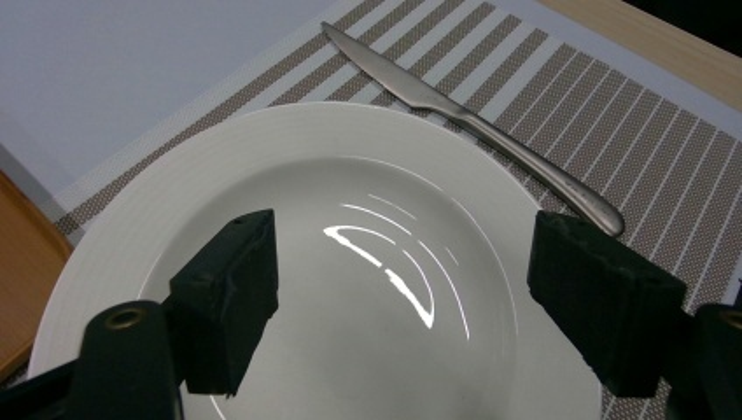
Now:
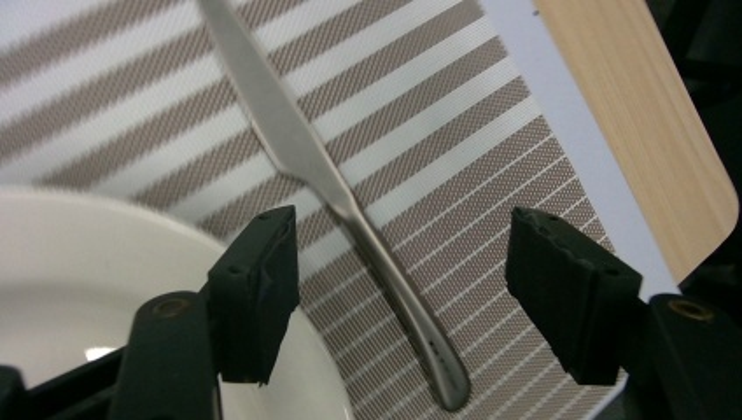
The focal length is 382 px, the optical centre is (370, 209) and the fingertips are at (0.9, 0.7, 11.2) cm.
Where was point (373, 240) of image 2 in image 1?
[492, 130]
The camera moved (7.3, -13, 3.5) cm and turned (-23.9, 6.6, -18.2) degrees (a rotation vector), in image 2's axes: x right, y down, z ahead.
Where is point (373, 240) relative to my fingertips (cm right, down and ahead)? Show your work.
In image 1: (492, 130)
Lens distortion: small
Without the rotation = (492, 130) rotated by (23.9, -6.6, 18.2) degrees = (510, -9)
Shift in y = -9 - 240 = -249 px
Pixels from centre = -9 - 209 = -218 px
Depth = (focal length × move down - pixels from centre × move ahead) / shift = (382 × (-13) - (-218) × 3.5) / (-249) = (-4966 - (-763)) / (-249) = -4203 / (-249) = 16.9 cm
Right of the camera = (x - centre x) × depth / focal length = (373 - 370) × 16.9 / 382 = 0.1 cm
Down from the camera = (y - centre y) × depth / focal length = (240 - 209) × 16.9 / 382 = 1.4 cm
From the fingertips = (right, down, depth) - fingertips = (0.1, 1.4, 16.9) - (0.9, 0.7, 11.2) = (-0.8, 0.7, 5.7) cm
Would the fingertips close on that exact spot? no
